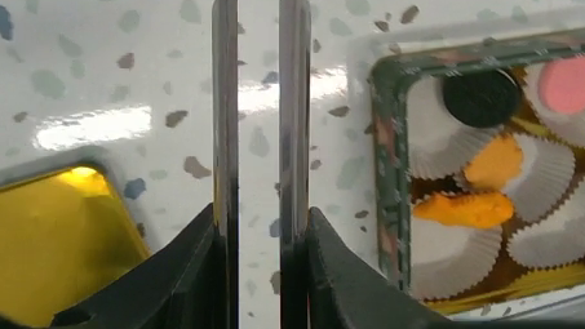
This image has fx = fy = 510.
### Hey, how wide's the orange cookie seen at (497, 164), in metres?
Close to 0.041 m.

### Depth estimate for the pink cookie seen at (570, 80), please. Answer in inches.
The camera is 13.5 in from the pink cookie seen at (570, 80).

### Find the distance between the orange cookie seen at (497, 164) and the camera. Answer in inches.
Looks like 13.6 in.

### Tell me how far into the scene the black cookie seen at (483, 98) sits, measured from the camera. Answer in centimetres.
Looks like 31.4 cm.

